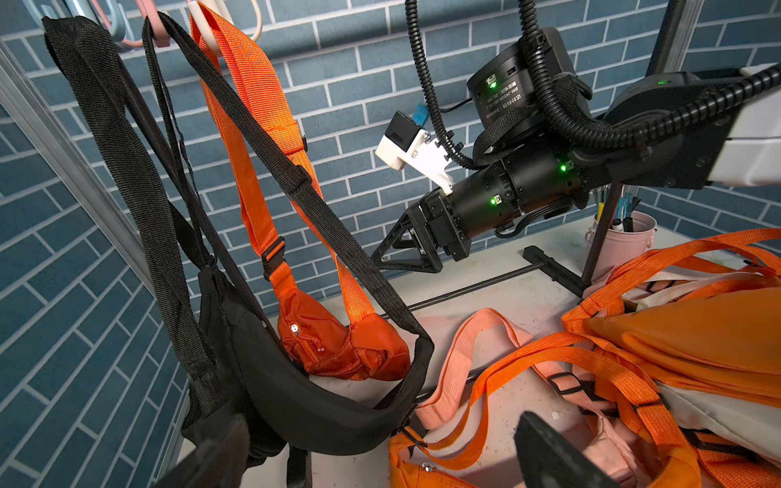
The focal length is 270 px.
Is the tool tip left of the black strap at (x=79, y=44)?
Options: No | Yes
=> No
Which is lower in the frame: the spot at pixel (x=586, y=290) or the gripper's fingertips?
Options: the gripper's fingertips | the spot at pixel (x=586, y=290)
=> the gripper's fingertips
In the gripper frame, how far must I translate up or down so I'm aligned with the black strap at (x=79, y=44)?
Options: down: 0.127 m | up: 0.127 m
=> up: 0.127 m
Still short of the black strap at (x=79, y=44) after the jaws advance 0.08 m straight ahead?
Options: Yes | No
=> Yes
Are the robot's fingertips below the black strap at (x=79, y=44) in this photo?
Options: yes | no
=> yes
